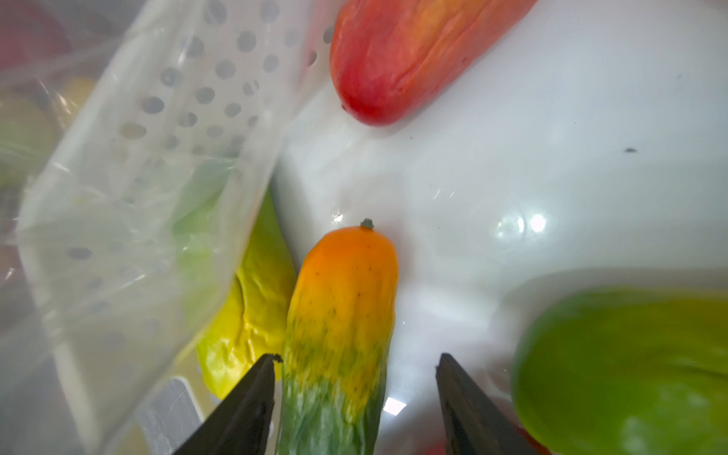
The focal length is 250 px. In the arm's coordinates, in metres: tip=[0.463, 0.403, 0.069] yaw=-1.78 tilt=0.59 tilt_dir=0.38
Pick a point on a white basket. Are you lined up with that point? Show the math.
White basket: at (512, 177)
Spot straight below the gripper: (358, 367)
Offset right in the image: about 0.058 m
Offset up in the image: about 0.071 m
Image right, in the arm's axes = (cos(yaw), sin(yaw)) = (cos(-1.78), sin(-1.78)) = (-0.208, -0.978)
Image up, in the arm's axes = (-sin(yaw), cos(yaw)) = (0.978, -0.208)
Move = offset right * image right + offset up * image up = 0.058 * (-0.208, -0.978) + 0.071 * (0.978, -0.208) = (0.057, -0.071) m
New position = tip + move = (0.463, 0.403) + (0.057, -0.071) = (0.520, 0.332) m
Length of the move = sqrt(0.057^2 + (-0.071)^2) = 0.091 m
Lined up (within 0.02 m)? 0.091 >= 0.02, so no
